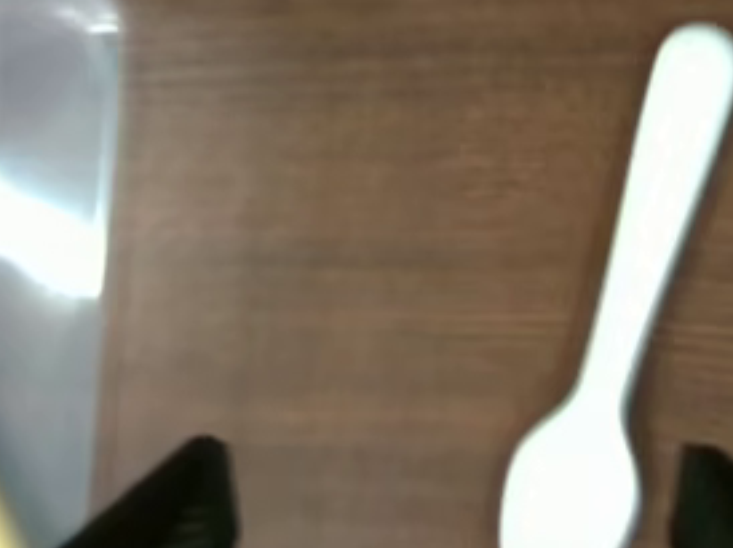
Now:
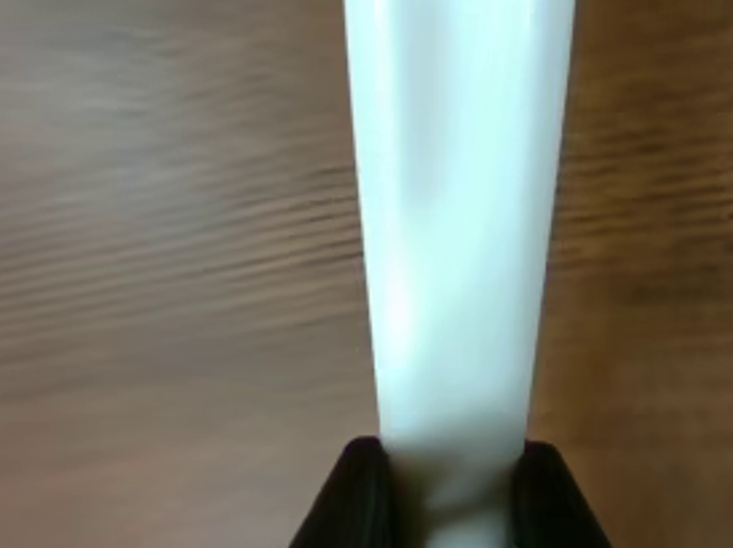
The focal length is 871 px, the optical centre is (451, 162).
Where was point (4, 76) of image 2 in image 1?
[365, 102]
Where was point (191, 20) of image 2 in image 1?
[469, 99]
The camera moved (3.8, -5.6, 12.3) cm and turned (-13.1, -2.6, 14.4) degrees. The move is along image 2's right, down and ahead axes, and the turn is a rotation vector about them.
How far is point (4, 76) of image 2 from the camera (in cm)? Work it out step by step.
In image 1: (365, 102)
Lens distortion: small
Corrected for the turn = (365, 102) rotated by (13.1, 2.6, -14.4) degrees = (364, -83)
Shift in x = 364 - 4 = 360 px
Pixels from centre = 364 - 451 = -87 px
Depth = (focal length * move right - pixels from centre * move ahead) / shift = (871 * 3.8 - (-87) * 12.3) / 360 = (3309.8 - (-1070.1)) / 360 = 4379.9 / 360 = 12.2 cm
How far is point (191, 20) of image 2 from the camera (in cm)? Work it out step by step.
In image 1: (469, 99)
Lens distortion: small
Corrected for the turn = (469, 99) rotated by (13.1, 2.6, -14.4) degrees = (467, -114)
Shift in x = 467 - 191 = 276 px
Pixels from centre = 467 - 451 = 16 px
Depth = (focal length * move right - pixels from centre * move ahead) / shift = (871 * 3.8 - 16 * 12.3) / 276 = (3309.8 - 196.8) / 276 = 3113 / 276 = 11.3 cm
